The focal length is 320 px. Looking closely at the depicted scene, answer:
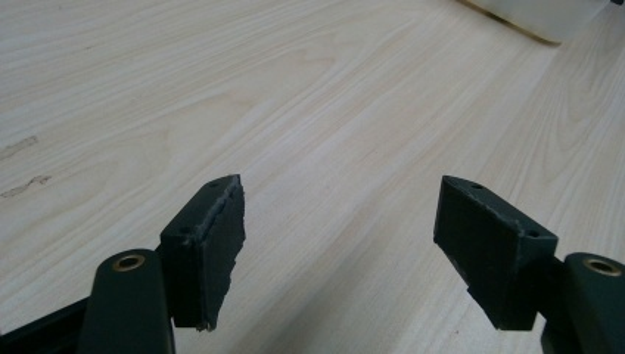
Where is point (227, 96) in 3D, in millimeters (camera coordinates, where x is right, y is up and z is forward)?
(-54, 51, 204)

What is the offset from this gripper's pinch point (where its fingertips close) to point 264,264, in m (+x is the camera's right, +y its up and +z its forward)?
(-0.032, -0.032, 0.033)

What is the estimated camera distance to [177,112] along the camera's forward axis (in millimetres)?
189

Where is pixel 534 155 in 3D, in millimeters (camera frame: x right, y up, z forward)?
(151, 15, 217)

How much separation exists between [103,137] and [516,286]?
0.632ft

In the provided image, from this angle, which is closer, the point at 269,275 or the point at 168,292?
the point at 168,292

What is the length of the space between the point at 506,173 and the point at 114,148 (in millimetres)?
232

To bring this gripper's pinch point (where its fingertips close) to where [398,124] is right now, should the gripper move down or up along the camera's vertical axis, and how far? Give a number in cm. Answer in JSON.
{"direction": "up", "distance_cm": 4.3}

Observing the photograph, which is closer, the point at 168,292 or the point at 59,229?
the point at 168,292

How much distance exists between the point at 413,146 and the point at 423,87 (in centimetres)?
6.4

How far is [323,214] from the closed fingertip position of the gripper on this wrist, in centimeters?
5.3

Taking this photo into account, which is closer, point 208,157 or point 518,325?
point 518,325

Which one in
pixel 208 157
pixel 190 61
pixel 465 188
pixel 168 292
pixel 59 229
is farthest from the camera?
pixel 190 61

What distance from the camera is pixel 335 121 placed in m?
0.206

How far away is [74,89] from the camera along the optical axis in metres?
0.187

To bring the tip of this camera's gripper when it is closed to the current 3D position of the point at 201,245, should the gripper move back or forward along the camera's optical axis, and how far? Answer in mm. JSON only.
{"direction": "back", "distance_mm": 47}

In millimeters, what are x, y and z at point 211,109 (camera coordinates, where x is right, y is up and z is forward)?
(-62, 41, 195)

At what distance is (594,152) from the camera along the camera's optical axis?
22.9 cm

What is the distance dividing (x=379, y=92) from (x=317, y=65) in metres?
0.050

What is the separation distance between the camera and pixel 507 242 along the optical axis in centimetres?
7.2

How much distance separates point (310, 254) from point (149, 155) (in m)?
0.100

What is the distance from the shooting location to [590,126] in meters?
0.247

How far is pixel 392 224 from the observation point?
0.168 m

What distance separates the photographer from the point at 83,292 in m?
0.128

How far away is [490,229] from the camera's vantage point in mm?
77

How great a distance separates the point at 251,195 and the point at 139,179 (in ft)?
0.186

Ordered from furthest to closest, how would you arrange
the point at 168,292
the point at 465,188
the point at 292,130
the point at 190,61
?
the point at 190,61
the point at 292,130
the point at 465,188
the point at 168,292
